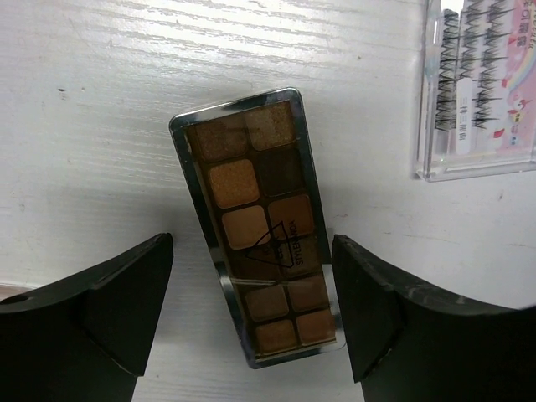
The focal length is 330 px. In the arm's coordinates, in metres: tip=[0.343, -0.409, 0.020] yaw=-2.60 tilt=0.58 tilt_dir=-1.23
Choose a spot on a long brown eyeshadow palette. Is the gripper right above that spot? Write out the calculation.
Long brown eyeshadow palette: pixel (263, 226)
Where the gripper would land: (249, 241)
Error right in the image ≈ 0.006 m
Error up in the image ≈ 0.007 m
Image right, in the arm's axes = (cos(yaw), sin(yaw)) = (cos(-2.60), sin(-2.60)) = (-0.857, -0.516)
Image up, in the arm's axes = (-sin(yaw), cos(yaw)) = (0.516, -0.857)
Move = error right × image right + error up × image up = 0.006 × (-0.857, -0.516) + 0.007 × (0.516, -0.857) = (-0.002, -0.009) m
Goal = tip + move = (0.343, -0.409) + (-0.002, -0.009) = (0.341, -0.418) m
Length of the move = √((-0.002)² + (-0.009)²) = 0.009 m
Lined up (within 0.02 m)? 0.009 < 0.02, so yes
